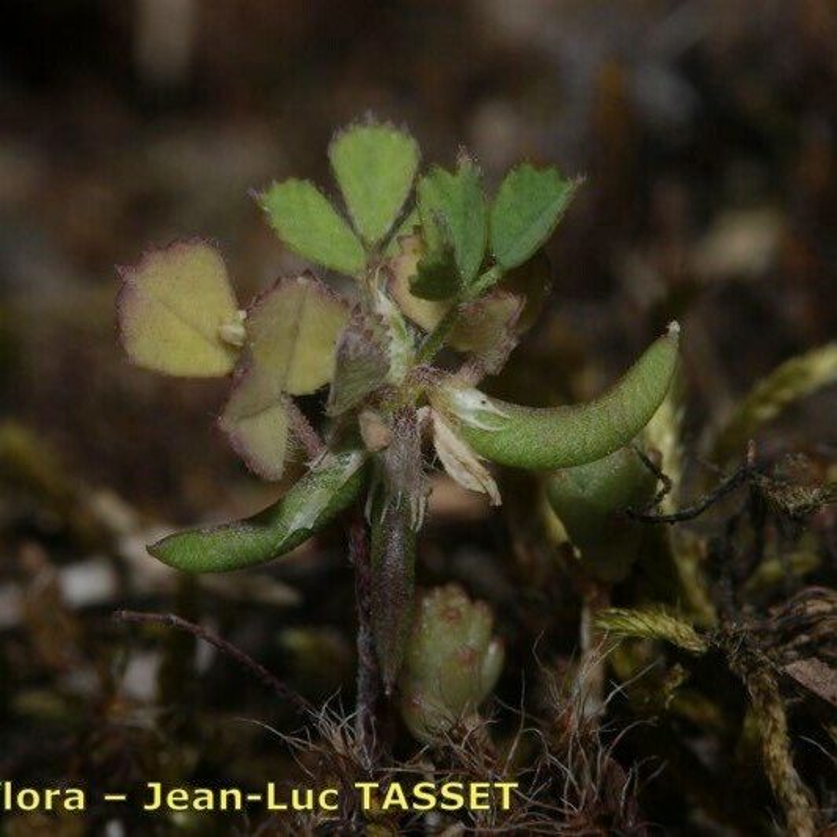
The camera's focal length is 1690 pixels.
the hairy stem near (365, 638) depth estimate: 0.07 m
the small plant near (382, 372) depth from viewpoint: 0.06 m
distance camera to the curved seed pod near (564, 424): 0.06 m
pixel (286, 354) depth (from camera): 0.06 m
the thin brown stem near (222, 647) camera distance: 0.07 m
